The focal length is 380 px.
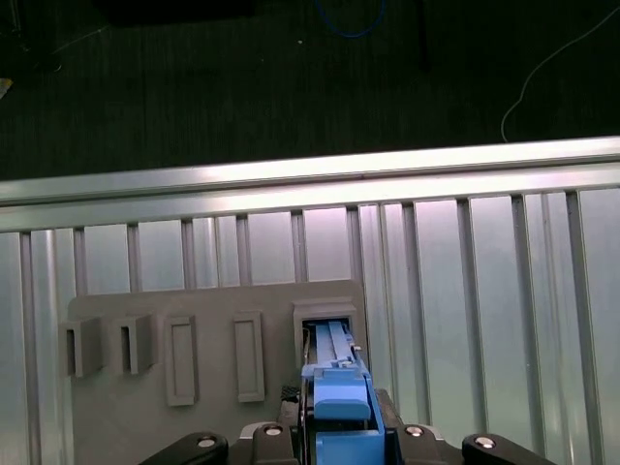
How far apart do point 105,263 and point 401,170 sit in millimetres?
224

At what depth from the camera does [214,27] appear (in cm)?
111.3

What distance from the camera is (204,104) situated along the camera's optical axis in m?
1.103

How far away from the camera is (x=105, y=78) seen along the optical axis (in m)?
1.107

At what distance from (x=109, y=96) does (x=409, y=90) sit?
870 mm

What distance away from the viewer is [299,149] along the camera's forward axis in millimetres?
1096

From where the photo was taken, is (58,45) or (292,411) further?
(58,45)

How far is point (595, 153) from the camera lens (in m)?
0.274

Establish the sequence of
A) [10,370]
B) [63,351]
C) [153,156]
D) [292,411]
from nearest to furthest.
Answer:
[292,411]
[63,351]
[10,370]
[153,156]

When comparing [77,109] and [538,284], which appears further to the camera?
[77,109]

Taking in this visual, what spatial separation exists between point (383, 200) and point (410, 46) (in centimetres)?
102.2

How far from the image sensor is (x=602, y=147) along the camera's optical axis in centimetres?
27.5

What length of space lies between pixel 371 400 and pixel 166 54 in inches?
48.25

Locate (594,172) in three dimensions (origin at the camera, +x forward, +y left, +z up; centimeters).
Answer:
(27.6, -20.7, 4.7)

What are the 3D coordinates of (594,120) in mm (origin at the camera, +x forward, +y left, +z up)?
(1105, -828, 340)

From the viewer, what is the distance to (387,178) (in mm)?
278

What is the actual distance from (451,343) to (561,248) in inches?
4.15

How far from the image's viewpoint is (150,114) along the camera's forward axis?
1102mm

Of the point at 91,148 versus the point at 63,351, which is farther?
the point at 91,148

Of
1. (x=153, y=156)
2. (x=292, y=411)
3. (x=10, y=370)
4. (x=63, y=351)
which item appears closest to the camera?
(x=292, y=411)

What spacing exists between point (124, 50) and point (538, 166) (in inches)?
47.21

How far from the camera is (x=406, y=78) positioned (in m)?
1.109

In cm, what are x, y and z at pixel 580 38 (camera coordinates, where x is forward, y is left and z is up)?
(111.6, -79.6, 58.6)
